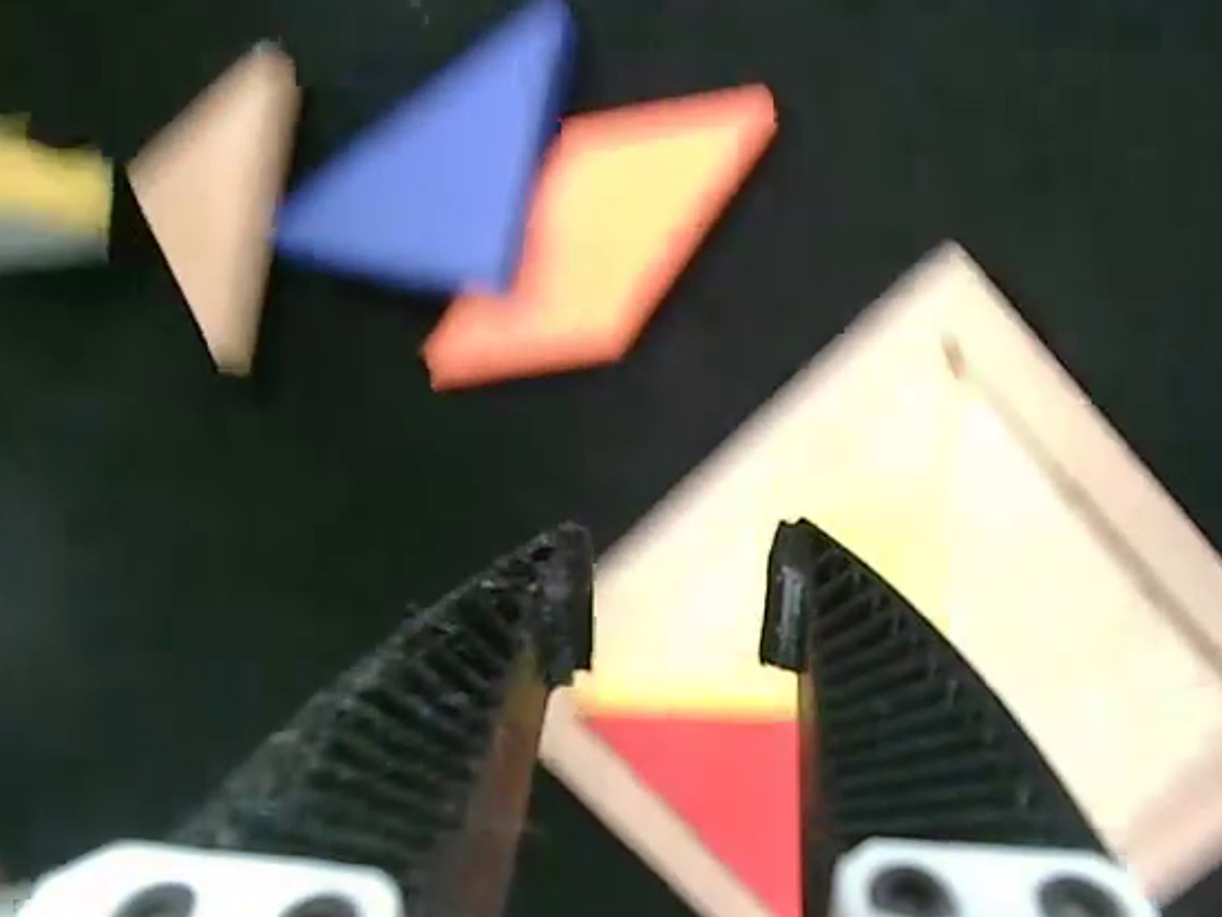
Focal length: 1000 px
Query: How much jaw opening does the orange parallelogram at (x=604, y=241) require (millimetres)? No need to be exact.
Result: Around 30 mm.
Query: I'd like to know the distance between the blue triangle at (x=438, y=164) and the tan triangle at (x=217, y=186). Measure in millimetres. No need to be exact.
Result: Around 42 mm.
Query: Compute the depth of the blue triangle at (x=438, y=164) in camera coordinates. Measure in millimetres. No need to be exact.
Result: Around 176 mm.
Query: What's the real length of the orange parallelogram at (x=604, y=241), longest dimension (millimetres)? No need to be exact.
Result: Around 64 mm.
Query: Say the depth of the red triangle at (x=721, y=785). Measure in millimetres. No need to be exact.
Result: Around 206 mm.
